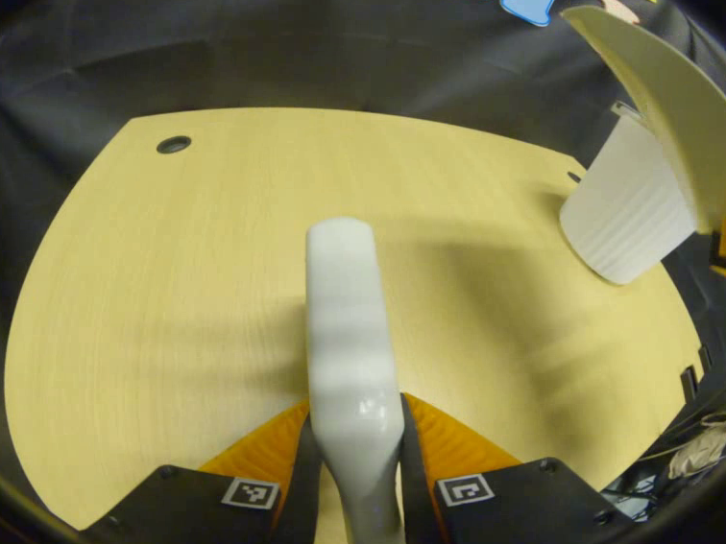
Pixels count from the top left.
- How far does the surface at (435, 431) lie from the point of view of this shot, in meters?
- Its depth is about 0.106 m.
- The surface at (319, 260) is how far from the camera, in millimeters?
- Somewhere near 144 mm.
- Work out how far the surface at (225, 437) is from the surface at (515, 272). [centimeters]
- roughly 33.0 cm
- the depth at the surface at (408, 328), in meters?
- It's about 0.249 m away.
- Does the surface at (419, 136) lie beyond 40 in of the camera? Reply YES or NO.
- NO
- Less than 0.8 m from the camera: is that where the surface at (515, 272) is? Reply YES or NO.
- YES
